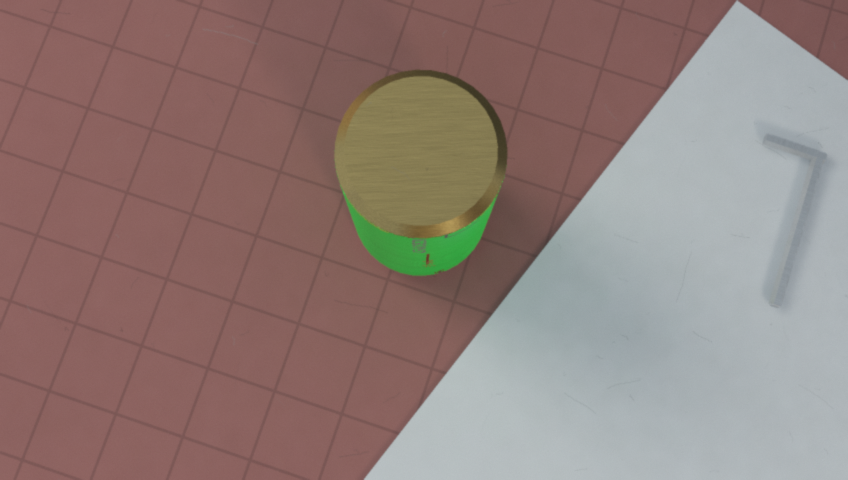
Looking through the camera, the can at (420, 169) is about 371 mm away.
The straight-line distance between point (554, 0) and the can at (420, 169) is 184 mm.
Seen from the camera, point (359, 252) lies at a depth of 489 mm.
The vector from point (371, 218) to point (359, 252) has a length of 120 mm.
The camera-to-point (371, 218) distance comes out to 371 mm.
